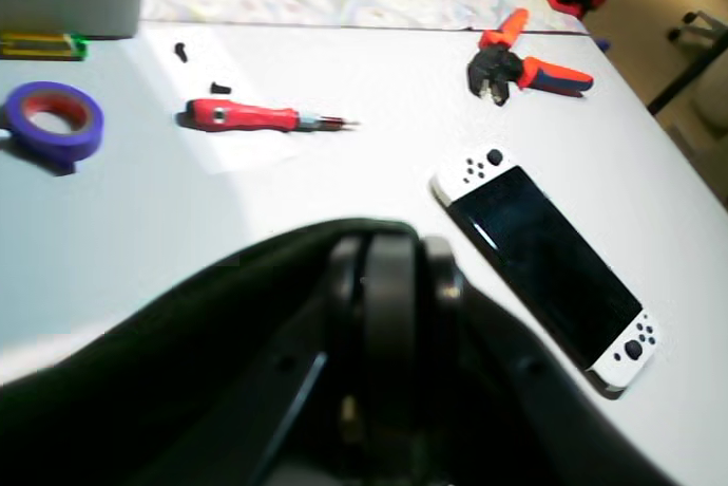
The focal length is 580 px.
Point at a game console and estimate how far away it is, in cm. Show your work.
Pixel: (546, 265)
Opposite edges: (460, 160), (639, 369)
Span in the image = sqrt((639 - 460)^2 + (369 - 160)^2) = 275 px
Actual span: about 23.3 cm
Distance = focal length * actual span / span in the image = 580 * 23.3 / 275 = 49.1 cm
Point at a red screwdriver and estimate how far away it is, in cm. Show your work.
Pixel: (251, 117)
Opposite edges: (178, 114), (332, 116)
Span in the image = sqrt((332 - 178)^2 + (116 - 114)^2) = 154 px
Actual span: about 11.5 cm
Distance = focal length * actual span / span in the image = 580 * 11.5 / 154 = 43.3 cm
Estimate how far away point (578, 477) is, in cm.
6.3
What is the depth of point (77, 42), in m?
0.376
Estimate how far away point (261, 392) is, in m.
0.078
